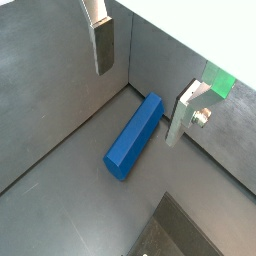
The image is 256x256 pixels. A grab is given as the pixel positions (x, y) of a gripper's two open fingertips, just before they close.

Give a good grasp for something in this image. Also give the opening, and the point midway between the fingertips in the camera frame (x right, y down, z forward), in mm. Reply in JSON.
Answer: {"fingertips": [[123, 122], [151, 155]], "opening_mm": 82, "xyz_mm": [24, 13, 322]}

